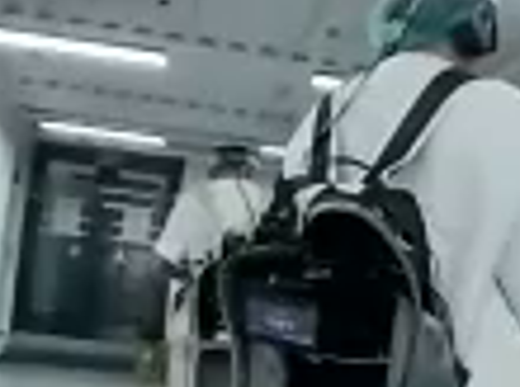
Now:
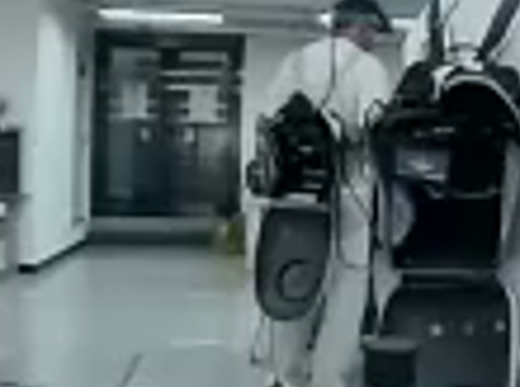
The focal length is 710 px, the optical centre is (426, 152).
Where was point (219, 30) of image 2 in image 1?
[160, 152]
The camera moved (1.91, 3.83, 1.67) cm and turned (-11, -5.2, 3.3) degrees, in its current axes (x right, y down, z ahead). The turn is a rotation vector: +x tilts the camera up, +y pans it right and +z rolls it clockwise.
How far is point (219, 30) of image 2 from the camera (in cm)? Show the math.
Match in image 1: (160, 152)
Lens distortion: too large to triangulate
Estimated depth: about 542.3 cm
